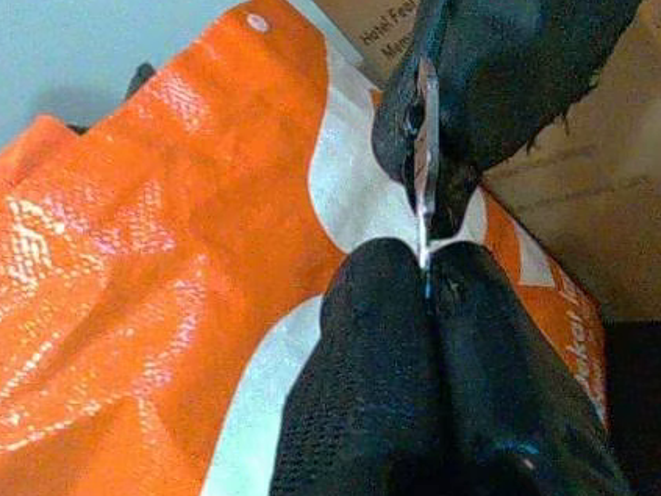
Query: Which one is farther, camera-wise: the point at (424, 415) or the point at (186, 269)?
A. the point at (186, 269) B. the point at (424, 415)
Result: A
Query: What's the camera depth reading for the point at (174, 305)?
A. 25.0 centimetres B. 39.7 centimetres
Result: A
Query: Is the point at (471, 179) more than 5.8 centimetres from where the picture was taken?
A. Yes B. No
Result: A
